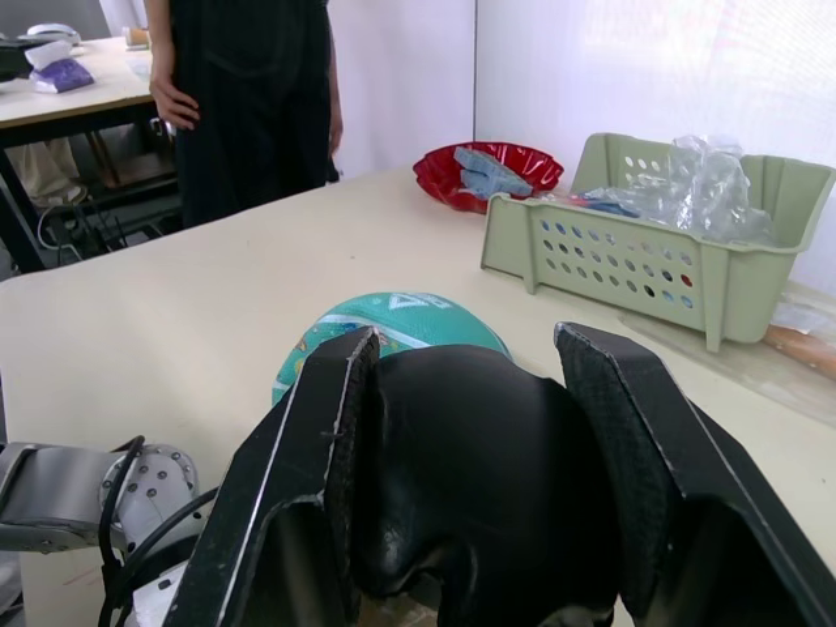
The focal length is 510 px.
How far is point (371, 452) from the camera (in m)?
0.071
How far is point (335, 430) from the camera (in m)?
0.063
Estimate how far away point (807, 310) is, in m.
0.521
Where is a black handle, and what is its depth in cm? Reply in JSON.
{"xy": [464, 477], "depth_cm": 6.7}
